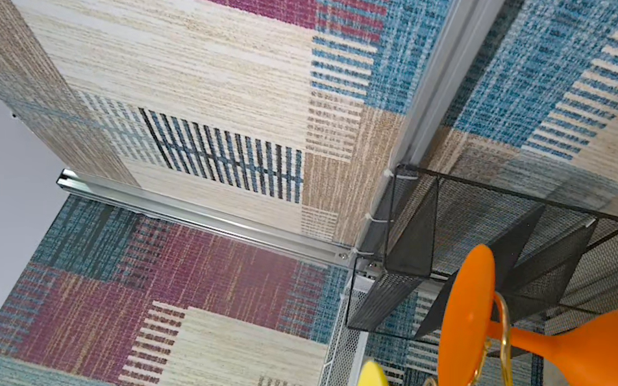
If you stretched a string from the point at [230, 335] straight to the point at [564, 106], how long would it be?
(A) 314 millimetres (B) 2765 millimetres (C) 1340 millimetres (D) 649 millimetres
(D) 649 millimetres
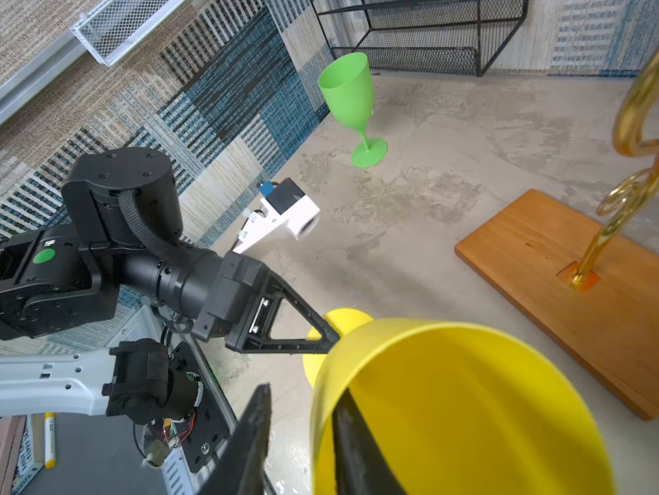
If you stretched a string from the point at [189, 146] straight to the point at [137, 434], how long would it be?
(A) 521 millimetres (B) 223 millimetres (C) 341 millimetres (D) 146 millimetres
(A) 521 millimetres
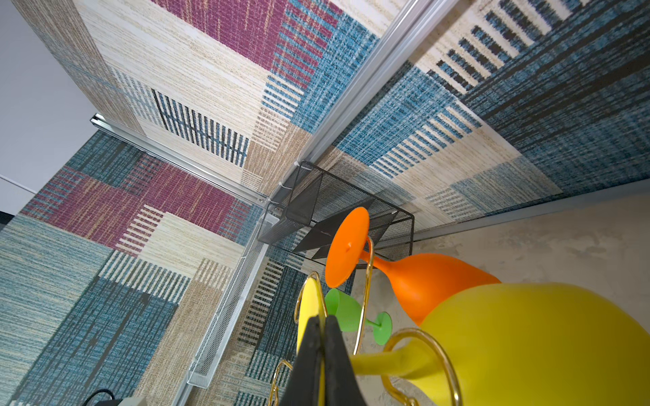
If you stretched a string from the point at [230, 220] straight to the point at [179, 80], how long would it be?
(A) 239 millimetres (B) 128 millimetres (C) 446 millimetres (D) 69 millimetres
(C) 446 millimetres
